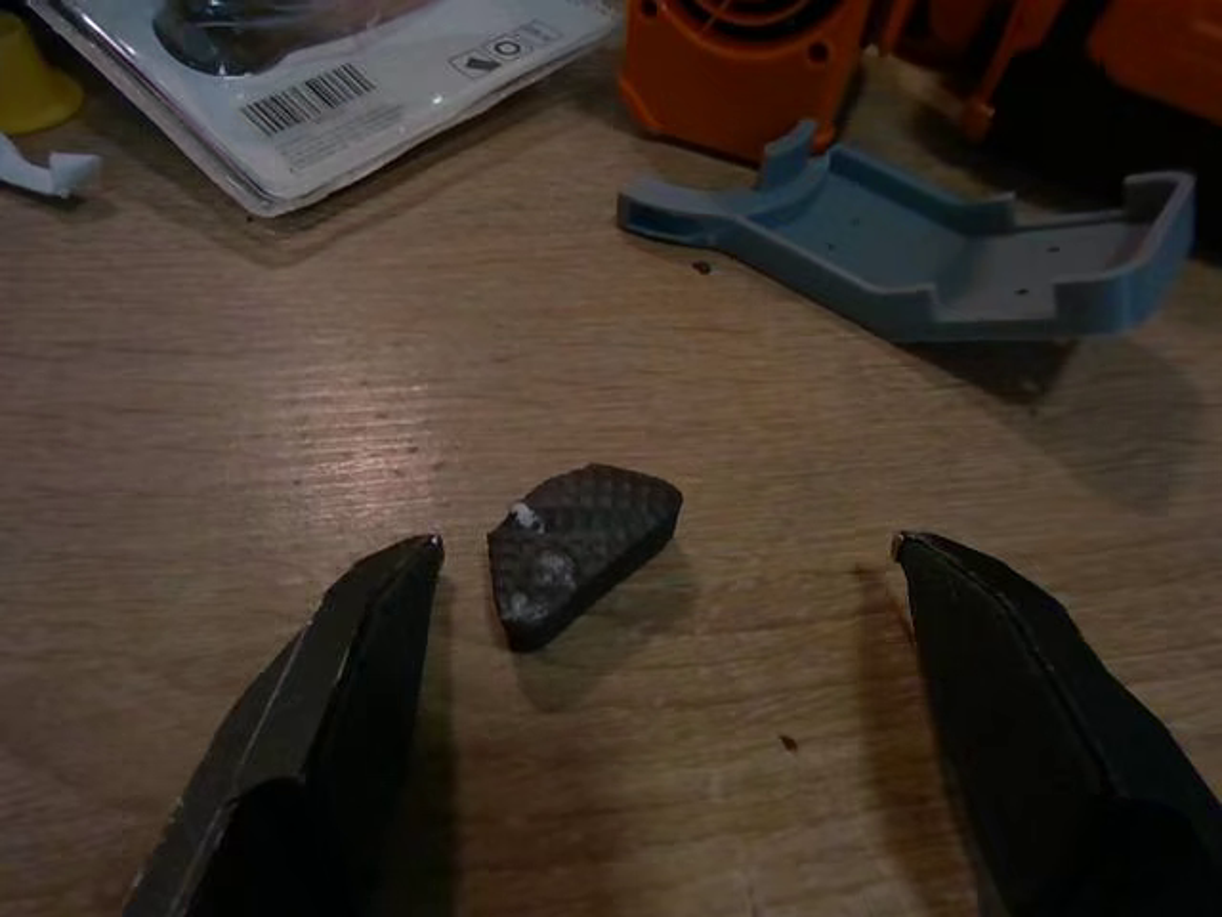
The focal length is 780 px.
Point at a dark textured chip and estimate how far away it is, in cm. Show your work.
Pixel: (579, 547)
Edges: (494, 603), (649, 476)
Size in the image = √((649 − 494)² + (603 − 476)²) = 200 px
True size ≈ 2.8 cm
Depth = focal length × true size / size in the image = 780 × 2.8 / 200 = 10.9 cm
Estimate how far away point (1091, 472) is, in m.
0.13
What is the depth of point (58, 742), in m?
0.09
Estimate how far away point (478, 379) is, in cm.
13.2
